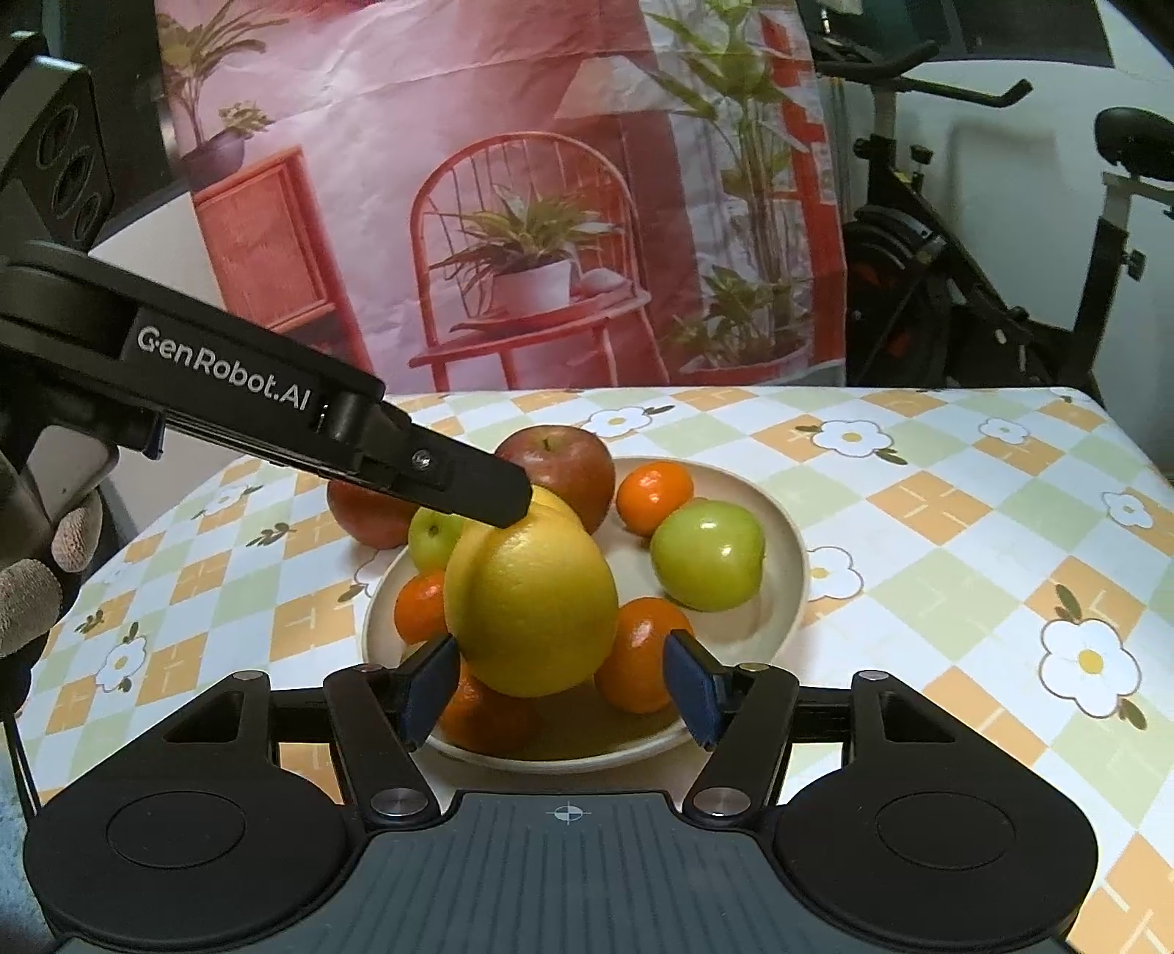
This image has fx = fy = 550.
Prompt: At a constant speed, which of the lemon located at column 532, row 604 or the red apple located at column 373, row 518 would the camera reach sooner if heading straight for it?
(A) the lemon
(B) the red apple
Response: A

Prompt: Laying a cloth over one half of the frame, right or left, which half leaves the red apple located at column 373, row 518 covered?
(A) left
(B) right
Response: A

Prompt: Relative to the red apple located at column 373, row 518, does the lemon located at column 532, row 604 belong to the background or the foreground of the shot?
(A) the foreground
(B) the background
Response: A

